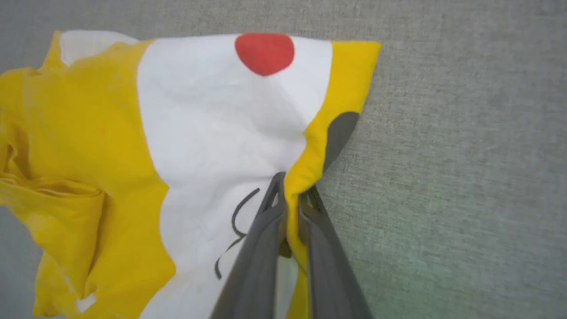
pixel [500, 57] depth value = 8.0 cm
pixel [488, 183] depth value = 7.8 cm
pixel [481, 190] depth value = 7.8 cm
